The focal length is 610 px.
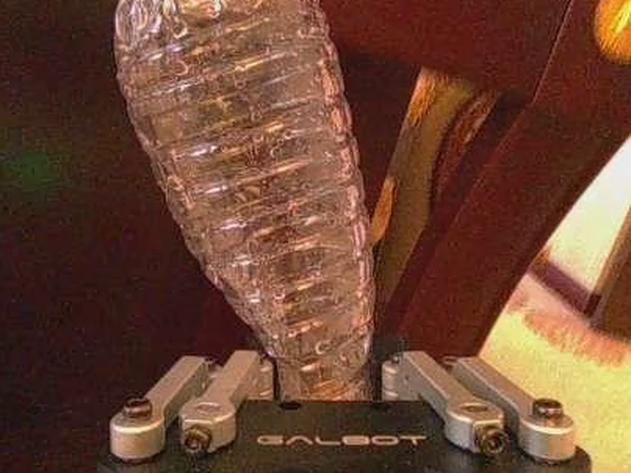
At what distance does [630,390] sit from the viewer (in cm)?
161.0

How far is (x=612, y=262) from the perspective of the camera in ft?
6.45

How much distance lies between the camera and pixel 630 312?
194.0cm

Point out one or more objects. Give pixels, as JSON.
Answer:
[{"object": "crushed clear plastic bottle", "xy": [252, 165]}]

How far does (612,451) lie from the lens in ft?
4.31

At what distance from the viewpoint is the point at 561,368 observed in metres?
1.62
